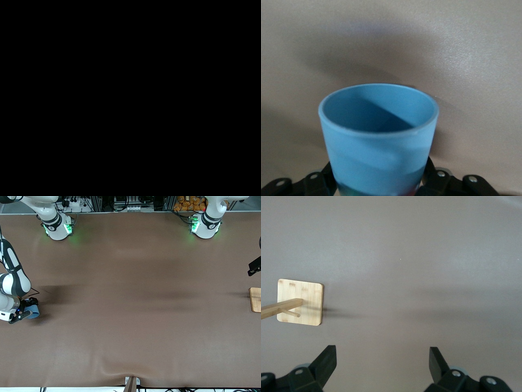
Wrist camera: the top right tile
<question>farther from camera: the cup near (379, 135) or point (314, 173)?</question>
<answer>Point (314, 173) is deeper.</answer>
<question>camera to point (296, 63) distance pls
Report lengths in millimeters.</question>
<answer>The depth is 134 millimeters.</answer>
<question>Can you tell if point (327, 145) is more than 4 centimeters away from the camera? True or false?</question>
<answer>True.</answer>
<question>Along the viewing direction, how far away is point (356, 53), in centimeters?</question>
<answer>Somewhere near 12.6 centimeters.</answer>
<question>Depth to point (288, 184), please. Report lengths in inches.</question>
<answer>Approximately 4.0 inches.</answer>
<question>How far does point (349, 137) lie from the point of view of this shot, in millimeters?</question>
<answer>Estimated at 78 millimeters.</answer>
